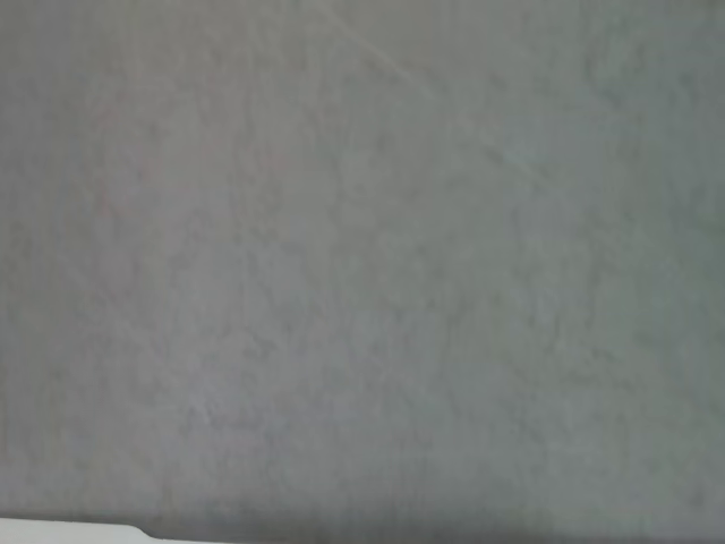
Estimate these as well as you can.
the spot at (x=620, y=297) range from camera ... 51.4 centimeters
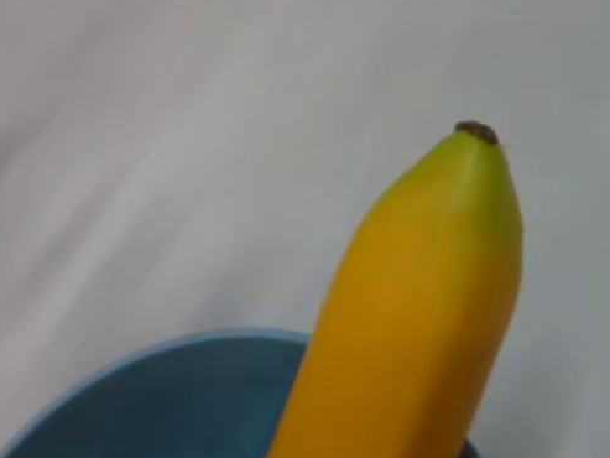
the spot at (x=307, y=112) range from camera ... 34.5 centimeters
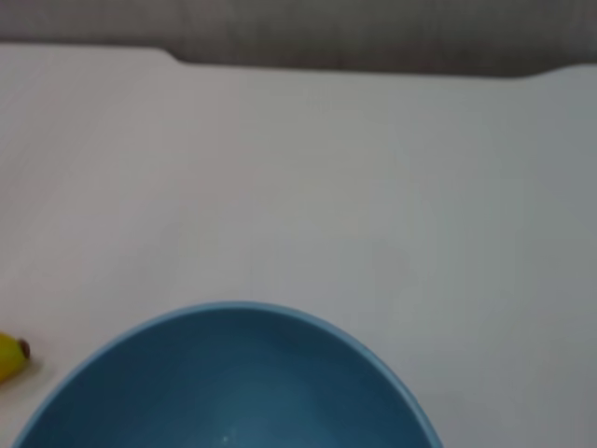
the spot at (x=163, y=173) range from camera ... 44.1 centimeters
